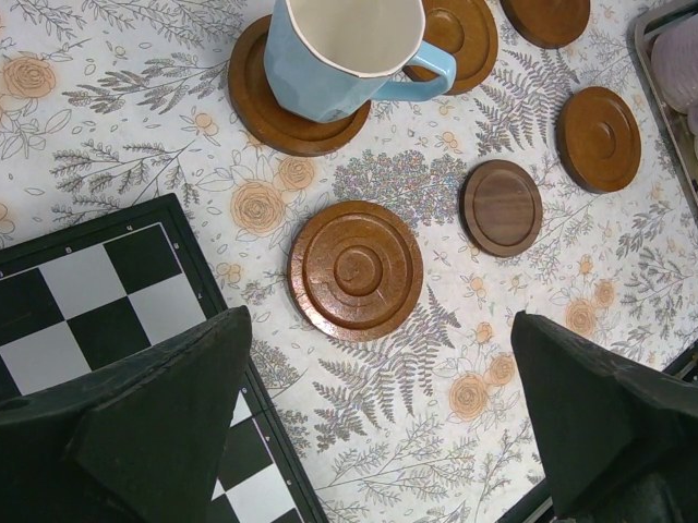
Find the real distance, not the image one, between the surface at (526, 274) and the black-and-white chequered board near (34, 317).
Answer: Approx. 379 millimeters.
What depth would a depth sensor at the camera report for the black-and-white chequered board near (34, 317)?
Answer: Approx. 289 millimeters.
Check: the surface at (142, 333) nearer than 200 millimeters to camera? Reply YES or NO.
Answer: NO.
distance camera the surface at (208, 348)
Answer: Approx. 116 millimeters.
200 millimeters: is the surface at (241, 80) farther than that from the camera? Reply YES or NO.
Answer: YES.
